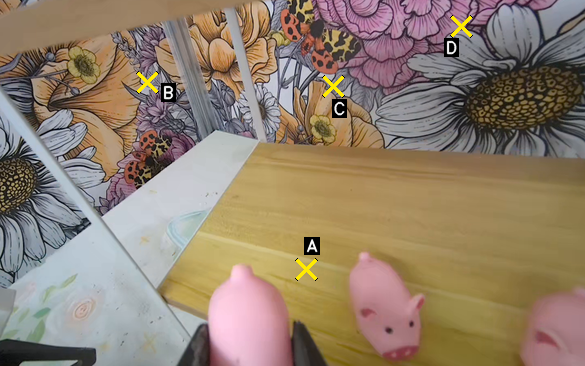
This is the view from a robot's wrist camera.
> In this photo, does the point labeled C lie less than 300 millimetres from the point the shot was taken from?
No
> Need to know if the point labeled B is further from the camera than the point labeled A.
Yes
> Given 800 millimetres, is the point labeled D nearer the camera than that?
Yes
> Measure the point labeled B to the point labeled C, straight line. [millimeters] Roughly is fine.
Approx. 427 millimetres
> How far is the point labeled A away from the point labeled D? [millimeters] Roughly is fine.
Approx. 358 millimetres
